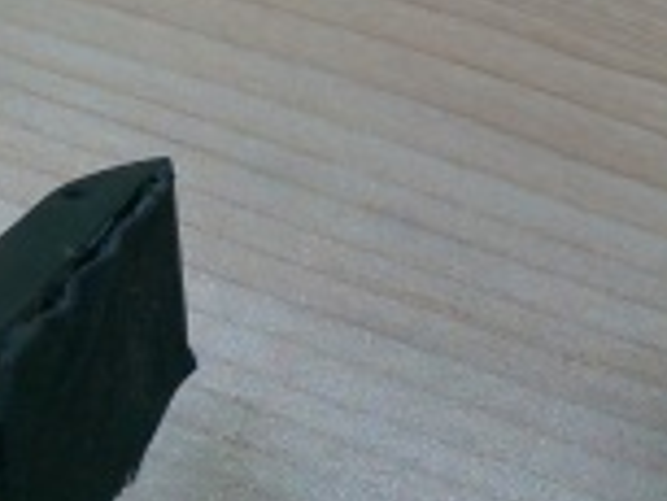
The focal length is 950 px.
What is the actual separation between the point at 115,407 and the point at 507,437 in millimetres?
55

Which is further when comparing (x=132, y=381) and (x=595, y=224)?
(x=595, y=224)

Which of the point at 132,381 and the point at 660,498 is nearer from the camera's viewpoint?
the point at 132,381

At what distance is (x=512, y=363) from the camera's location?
0.124 meters

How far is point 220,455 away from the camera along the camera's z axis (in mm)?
121

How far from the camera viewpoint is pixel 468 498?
117mm

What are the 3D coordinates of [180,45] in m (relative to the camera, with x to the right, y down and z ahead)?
(-0.023, -0.032, 0.149)

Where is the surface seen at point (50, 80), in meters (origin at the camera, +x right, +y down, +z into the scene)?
(-0.042, -0.026, 0.147)

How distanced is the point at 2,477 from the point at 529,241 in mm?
82

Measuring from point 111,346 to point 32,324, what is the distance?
13 millimetres

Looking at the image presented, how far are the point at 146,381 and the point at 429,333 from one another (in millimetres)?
46

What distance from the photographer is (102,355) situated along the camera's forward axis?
3.15 inches

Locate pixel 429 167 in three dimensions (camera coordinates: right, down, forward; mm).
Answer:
(14, -12, 137)

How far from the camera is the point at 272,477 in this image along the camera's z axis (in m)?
0.120

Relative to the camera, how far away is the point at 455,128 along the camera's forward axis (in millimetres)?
140

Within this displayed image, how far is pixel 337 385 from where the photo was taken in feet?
0.407

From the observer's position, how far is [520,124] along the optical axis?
0.140 meters

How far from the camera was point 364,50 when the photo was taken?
0.482ft

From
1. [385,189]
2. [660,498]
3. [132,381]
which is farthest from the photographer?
[385,189]

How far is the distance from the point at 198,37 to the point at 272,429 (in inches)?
2.49

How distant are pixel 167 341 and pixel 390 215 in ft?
0.154

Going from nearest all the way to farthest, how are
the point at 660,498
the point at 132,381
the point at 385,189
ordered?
the point at 132,381 → the point at 660,498 → the point at 385,189

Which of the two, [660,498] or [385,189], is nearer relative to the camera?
[660,498]
